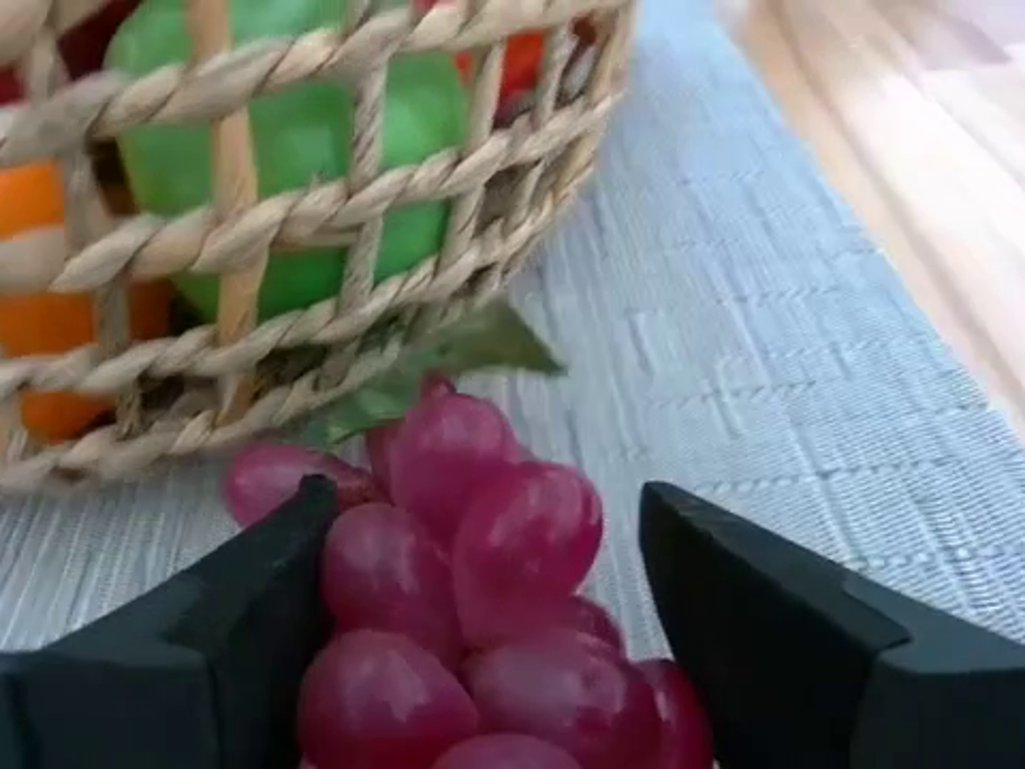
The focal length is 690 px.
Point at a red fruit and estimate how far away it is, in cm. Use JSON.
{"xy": [385, 705], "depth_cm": 7.7}
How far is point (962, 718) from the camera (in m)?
0.050
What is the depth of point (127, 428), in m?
0.129
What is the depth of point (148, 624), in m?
0.062
